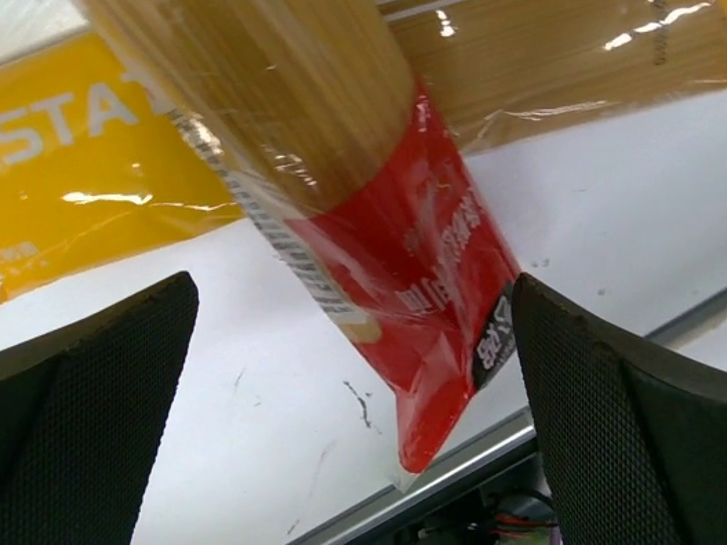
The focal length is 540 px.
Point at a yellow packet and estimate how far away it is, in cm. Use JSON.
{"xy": [64, 166], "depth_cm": 17.3}
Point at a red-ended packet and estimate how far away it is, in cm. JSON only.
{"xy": [282, 68], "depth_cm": 12.7}
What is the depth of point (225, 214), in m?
0.19
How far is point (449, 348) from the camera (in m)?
0.16
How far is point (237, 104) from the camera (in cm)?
12.8
